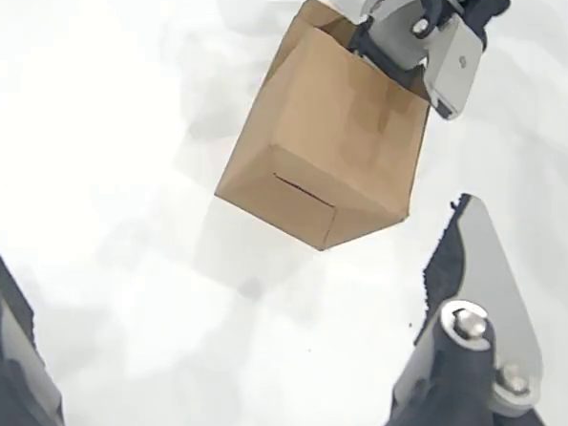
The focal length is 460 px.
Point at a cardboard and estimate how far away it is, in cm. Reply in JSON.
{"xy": [326, 153], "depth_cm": 22.4}
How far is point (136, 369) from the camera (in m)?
0.229
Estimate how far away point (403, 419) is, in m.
0.070
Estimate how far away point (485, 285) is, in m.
0.092
